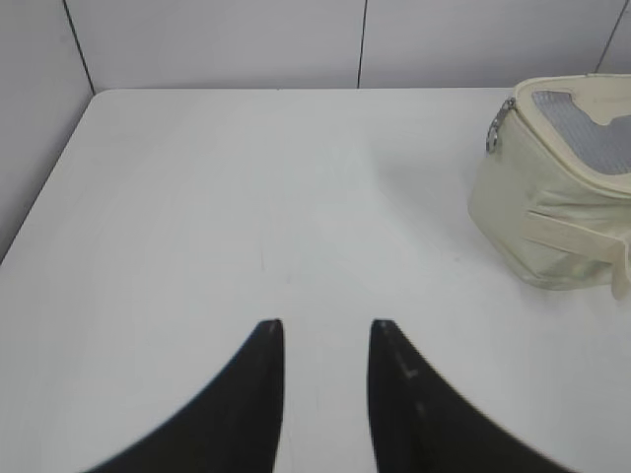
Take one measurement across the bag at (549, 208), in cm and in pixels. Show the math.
Physical size ≈ 19.5 cm
Edges: (549, 78), (549, 289)
Size in the image = 289 - 78 = 211 px
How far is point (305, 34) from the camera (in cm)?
69.5
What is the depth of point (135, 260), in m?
0.477
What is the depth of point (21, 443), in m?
0.350
